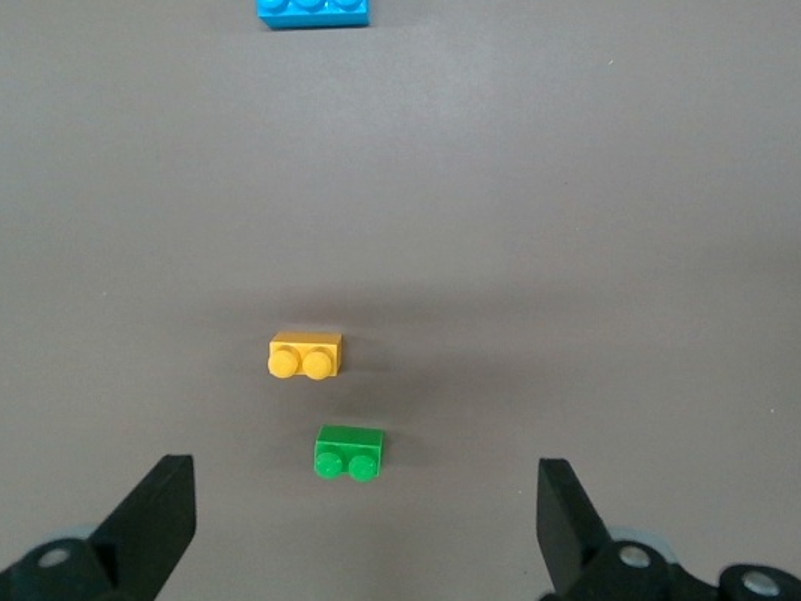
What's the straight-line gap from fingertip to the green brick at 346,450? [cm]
40.2 centimeters
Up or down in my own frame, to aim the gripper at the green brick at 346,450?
Down
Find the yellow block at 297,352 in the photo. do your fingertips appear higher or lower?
Lower
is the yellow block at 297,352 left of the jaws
Yes
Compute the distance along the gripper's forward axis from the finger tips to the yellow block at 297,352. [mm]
364 millimeters
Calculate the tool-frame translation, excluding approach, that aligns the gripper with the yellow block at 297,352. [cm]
Left 9.0 centimeters and down 6.3 centimeters
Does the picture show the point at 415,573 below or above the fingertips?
Below
